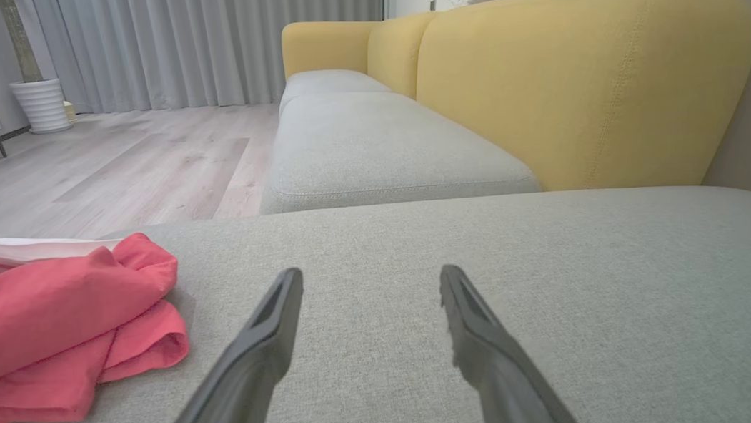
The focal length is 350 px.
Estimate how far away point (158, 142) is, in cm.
226.1
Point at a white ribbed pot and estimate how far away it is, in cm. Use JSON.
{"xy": [41, 104], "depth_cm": 251.1}
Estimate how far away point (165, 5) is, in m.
2.993
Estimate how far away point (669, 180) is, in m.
0.663
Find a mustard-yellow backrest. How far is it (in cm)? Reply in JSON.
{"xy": [583, 81], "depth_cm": 63.1}
